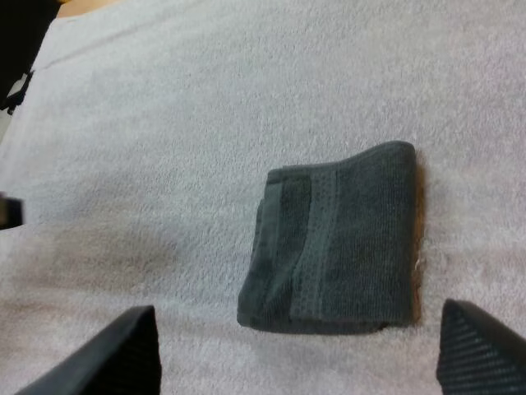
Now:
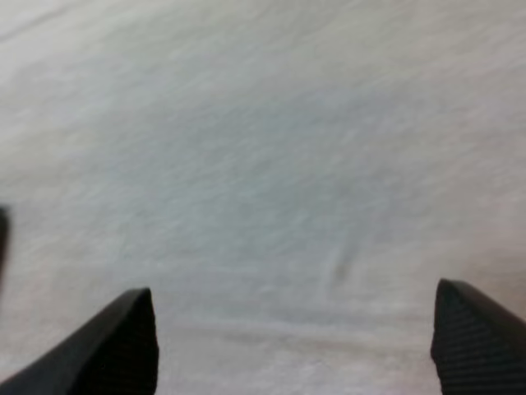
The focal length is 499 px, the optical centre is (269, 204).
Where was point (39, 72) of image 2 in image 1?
[115, 65]
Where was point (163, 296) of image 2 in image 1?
[226, 226]
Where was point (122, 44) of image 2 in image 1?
[191, 41]
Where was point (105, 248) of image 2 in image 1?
[174, 195]
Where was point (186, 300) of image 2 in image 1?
[245, 228]
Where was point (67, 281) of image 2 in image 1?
[140, 224]
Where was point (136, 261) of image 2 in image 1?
[202, 202]
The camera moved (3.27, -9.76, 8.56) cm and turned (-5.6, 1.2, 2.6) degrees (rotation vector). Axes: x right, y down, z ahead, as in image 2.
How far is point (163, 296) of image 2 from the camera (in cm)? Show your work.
In image 1: (226, 226)
Lens distortion: small
Corrected for the turn = (226, 226) rotated by (5.6, -1.2, -2.6) degrees = (215, 179)
Disparity in y = 179 - 296 = -117 px
Pixels from centre = 179 - 204 = -25 px
Depth = (focal length · move down - pixels from centre · move ahead) / disparity = (499 · (-9.76) - (-25) · 8.56) / (-117) = (-4870.24 - (-214)) / (-117) = -4656.24 / (-117) = 39.8 cm
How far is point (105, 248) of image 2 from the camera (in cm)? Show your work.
In image 1: (174, 195)
Lens distortion: small
Corrected for the turn = (174, 195) rotated by (5.6, -1.2, -2.6) degrees = (161, 150)
Disparity in y = 150 - 248 = -98 px
Pixels from centre = 150 - 204 = -54 px
Depth = (focal length · move down - pixels from centre · move ahead) / disparity = (499 · (-9.76) - (-54) · 8.56) / (-98) = (-4870.24 - (-462.24)) / (-98) = -4408 / (-98) = 45.0 cm
